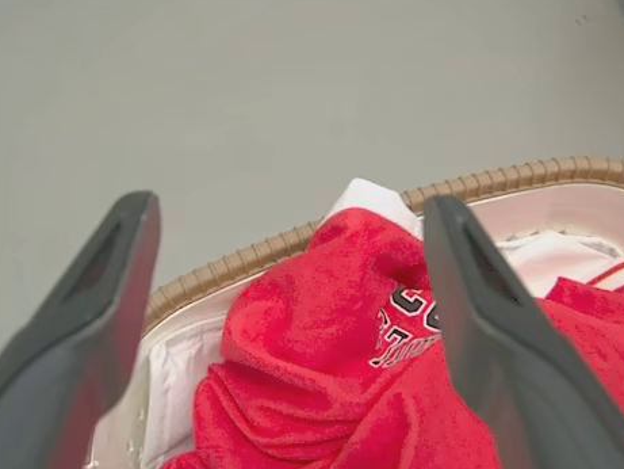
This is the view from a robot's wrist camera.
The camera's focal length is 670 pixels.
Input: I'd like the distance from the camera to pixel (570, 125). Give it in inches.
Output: I'd say 19.6 inches.
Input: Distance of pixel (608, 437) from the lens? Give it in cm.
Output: Roughly 7.0 centimetres from the viewpoint.
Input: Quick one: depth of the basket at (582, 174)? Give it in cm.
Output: About 30.2 centimetres.
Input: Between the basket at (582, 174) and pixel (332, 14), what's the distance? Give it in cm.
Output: That's roughly 30.3 centimetres.
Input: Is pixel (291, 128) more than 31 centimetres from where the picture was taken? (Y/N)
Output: Y
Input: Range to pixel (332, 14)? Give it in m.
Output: About 0.540 metres from the camera.
